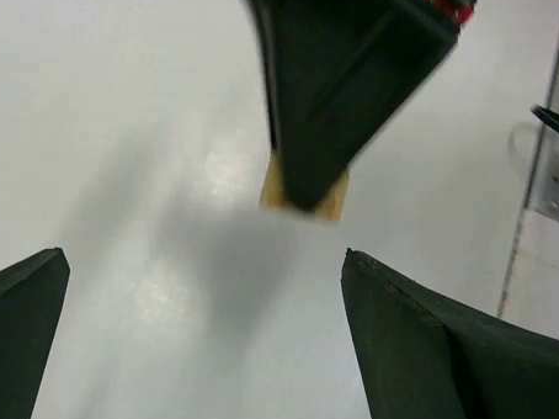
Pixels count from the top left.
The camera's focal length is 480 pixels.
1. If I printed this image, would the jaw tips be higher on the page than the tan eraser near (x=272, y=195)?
no
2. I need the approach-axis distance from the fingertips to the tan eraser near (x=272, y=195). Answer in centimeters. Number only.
4.4
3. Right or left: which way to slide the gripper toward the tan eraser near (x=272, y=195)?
right
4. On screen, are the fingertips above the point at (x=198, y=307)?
yes
